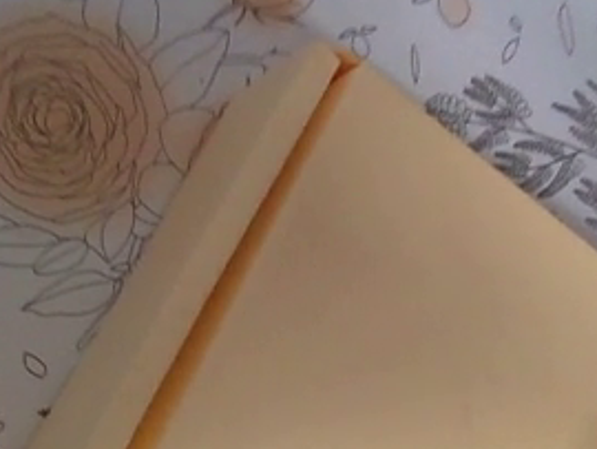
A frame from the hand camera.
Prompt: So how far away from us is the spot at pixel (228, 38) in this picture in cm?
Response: About 18.1 cm.

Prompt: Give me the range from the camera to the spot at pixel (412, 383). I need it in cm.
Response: About 14.6 cm.

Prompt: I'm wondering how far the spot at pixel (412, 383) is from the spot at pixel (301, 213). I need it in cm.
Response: About 3.5 cm.

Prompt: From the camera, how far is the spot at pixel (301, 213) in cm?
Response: About 13.8 cm.

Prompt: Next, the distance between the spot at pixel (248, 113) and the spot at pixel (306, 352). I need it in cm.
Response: About 4.9 cm.

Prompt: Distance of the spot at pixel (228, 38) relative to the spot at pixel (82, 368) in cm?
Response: About 7.4 cm.

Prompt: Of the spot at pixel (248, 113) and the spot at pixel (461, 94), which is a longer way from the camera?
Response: The spot at pixel (461, 94).

